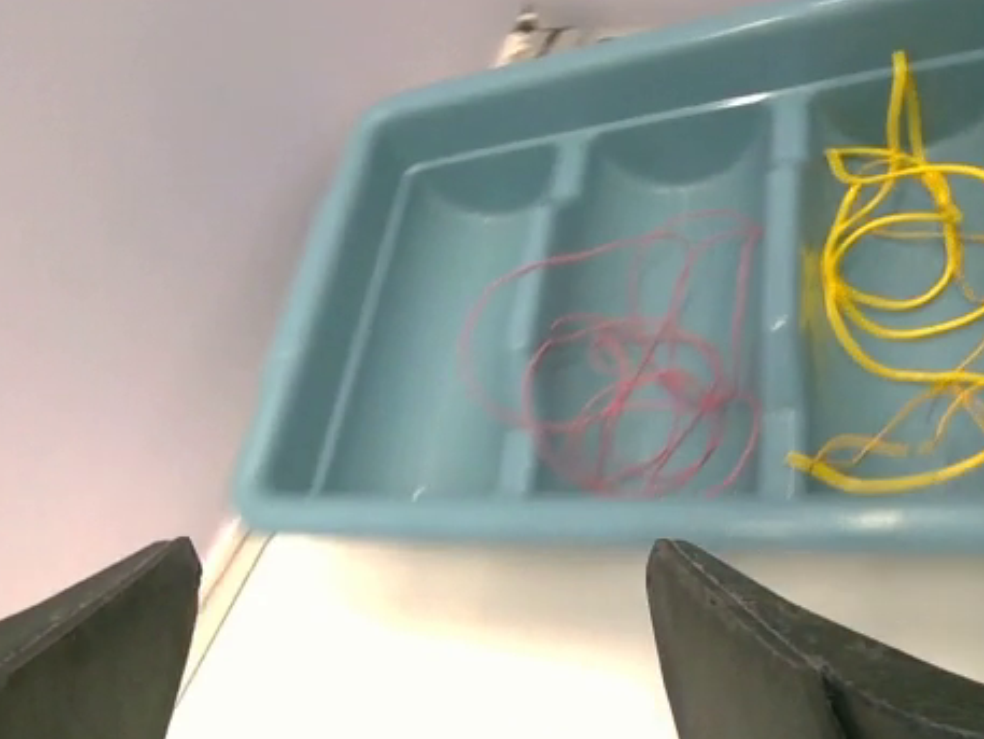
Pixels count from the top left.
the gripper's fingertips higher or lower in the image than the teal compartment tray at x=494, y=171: lower
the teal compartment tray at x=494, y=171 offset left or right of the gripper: 0.03 m to the right
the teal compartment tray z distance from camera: 0.54 m
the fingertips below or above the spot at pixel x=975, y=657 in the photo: above
